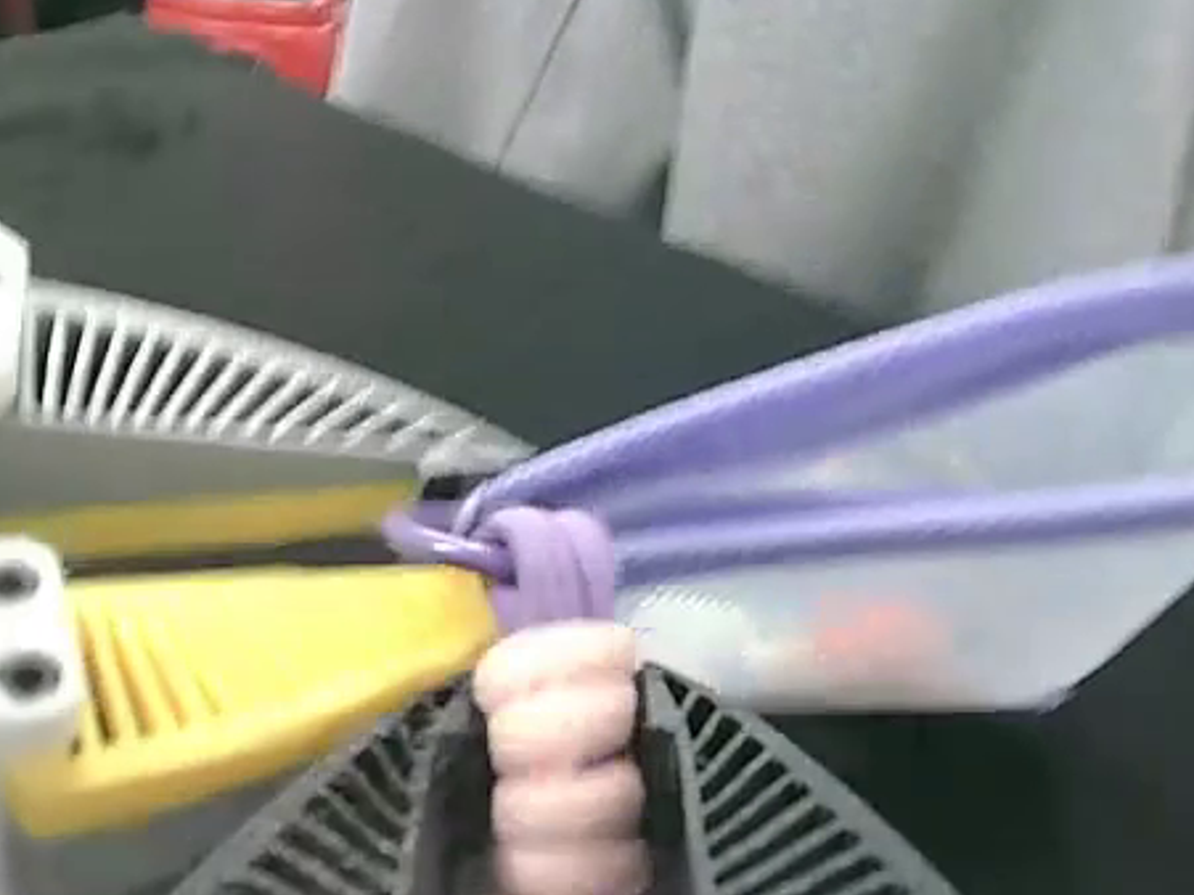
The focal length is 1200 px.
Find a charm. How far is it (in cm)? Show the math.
Pixel: (559, 766)
Endpoints: (496, 877), (644, 879)
Span in pixels = √((644 - 496)² + (879 - 877)²) = 148 px
Real span ≈ 1.5 cm
Distance from the camera = focal length × real span / span in pixels = 1200 × 1.5 / 148 = 12.2 cm
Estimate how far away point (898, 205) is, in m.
0.651
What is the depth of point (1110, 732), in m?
0.311
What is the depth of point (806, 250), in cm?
67.4
